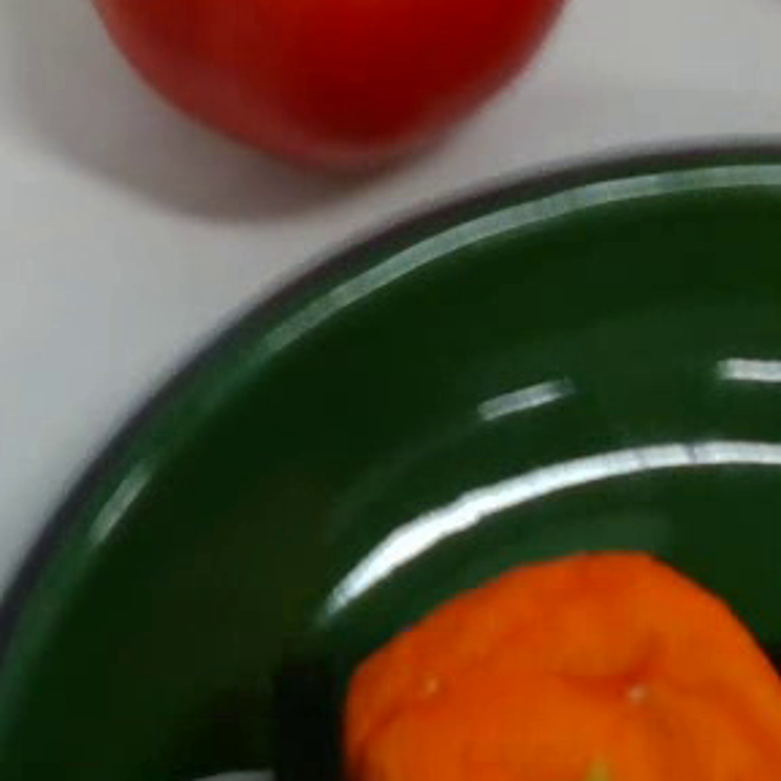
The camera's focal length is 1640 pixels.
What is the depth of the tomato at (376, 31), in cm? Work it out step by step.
Physical size ~ 6.0 cm
Edge pixels: (109, 31), (549, 31)
Size in pixels = 549 - 109 = 440 px
Depth = focal length * physical size / size in pixels = 1640 * 6.0 / 440 = 22.4 cm
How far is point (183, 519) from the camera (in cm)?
21.0
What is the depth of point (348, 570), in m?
0.223
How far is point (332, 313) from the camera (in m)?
0.212
